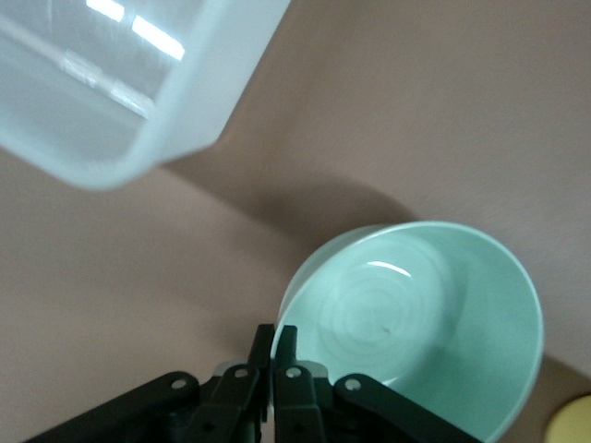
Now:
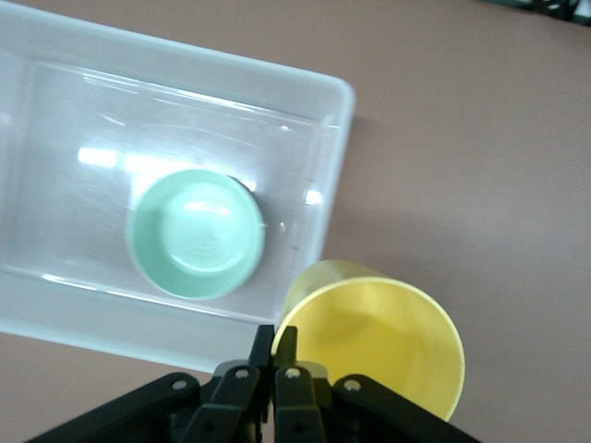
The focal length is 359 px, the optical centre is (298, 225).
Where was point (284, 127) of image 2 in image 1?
out of view
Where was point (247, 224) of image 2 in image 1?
out of view
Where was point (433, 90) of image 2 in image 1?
out of view
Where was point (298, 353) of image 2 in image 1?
moved
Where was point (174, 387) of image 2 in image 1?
on the gripper
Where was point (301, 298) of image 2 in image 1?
moved
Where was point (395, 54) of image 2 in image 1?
out of view
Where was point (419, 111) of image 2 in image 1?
out of view
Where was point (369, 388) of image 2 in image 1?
on the gripper
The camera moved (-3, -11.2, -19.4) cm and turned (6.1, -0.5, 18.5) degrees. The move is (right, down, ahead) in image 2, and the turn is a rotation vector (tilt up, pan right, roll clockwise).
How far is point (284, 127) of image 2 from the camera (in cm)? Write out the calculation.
Match in image 1: out of view, so can't triangulate
Estimated depth ~ 35.6 cm
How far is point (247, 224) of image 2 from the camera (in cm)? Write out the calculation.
Match in image 1: out of view, so can't triangulate
Estimated depth ~ 36.0 cm
